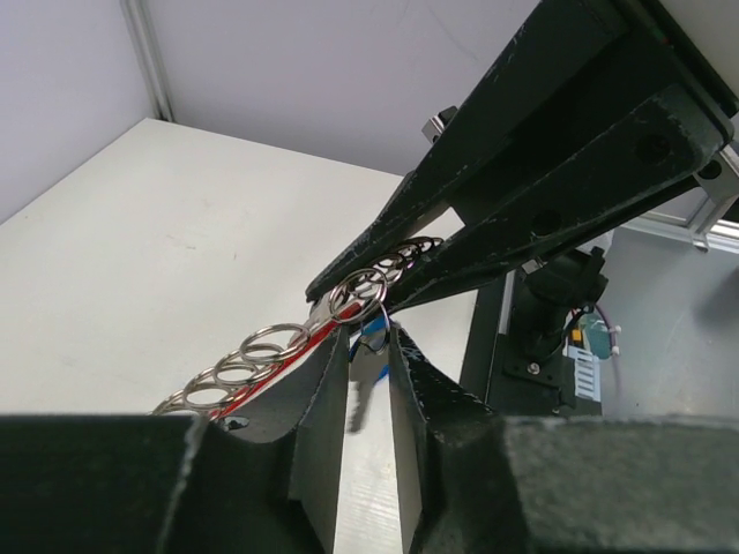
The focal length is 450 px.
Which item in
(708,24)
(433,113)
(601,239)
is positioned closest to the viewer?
(708,24)

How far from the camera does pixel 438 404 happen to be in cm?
8.4

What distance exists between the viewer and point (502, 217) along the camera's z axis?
14.0cm

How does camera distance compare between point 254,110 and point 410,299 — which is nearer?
point 410,299

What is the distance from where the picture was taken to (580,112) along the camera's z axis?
5.16 inches

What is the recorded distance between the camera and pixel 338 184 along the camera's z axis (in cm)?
77.6

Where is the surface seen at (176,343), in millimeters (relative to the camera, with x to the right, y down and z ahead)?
(-237, 72, 545)

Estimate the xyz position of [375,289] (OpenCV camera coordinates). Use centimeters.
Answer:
(0.1, 0.2, 15.9)

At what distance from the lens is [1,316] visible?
0.551m

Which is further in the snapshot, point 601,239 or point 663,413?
point 663,413

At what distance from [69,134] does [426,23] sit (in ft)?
1.934

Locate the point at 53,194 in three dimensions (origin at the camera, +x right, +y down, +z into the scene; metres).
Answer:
(-0.502, -0.141, 0.706)

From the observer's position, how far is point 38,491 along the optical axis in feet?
0.101

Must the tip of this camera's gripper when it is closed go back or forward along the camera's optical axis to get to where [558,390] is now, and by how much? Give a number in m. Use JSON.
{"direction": "forward", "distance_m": 0.383}

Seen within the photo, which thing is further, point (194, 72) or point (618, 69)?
point (194, 72)

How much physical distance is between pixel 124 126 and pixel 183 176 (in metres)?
0.190

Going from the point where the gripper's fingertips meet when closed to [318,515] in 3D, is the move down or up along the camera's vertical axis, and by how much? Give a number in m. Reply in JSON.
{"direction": "down", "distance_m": 0.029}

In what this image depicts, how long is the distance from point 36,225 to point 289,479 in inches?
30.62

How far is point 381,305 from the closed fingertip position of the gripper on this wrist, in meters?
0.012

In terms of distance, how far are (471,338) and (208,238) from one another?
1.326 ft

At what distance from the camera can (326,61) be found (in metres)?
0.744

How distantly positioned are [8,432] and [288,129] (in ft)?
2.917

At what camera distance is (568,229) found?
135 mm

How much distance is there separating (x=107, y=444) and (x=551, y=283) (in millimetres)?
512

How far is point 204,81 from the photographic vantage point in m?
0.838

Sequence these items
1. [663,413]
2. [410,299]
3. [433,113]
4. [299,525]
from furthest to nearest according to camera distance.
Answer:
[433,113]
[663,413]
[410,299]
[299,525]

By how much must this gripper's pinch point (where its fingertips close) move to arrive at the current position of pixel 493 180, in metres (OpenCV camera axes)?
(0.043, -0.053, 0.005)
